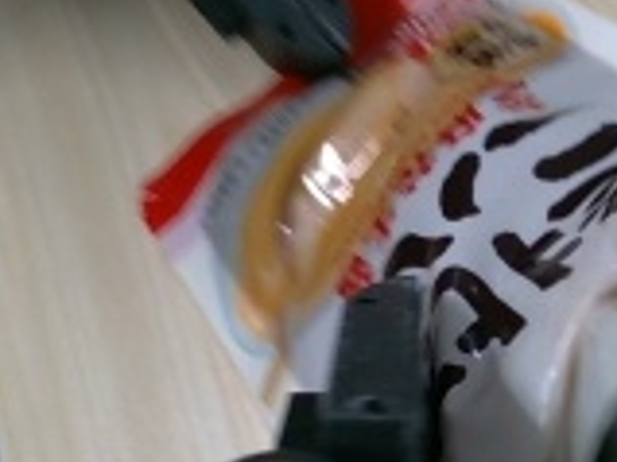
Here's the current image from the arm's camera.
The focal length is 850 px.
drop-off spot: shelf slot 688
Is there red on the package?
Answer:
Yes, there is.
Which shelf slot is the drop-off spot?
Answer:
Shelf slot 688.
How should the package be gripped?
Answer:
Gently, without squeezing or tearing it.
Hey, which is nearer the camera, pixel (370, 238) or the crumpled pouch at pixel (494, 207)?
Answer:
The crumpled pouch at pixel (494, 207).
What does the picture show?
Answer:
A blurry close-up shows dark gripper fingers at a shiny white and red printed package on a light wood-look surface.
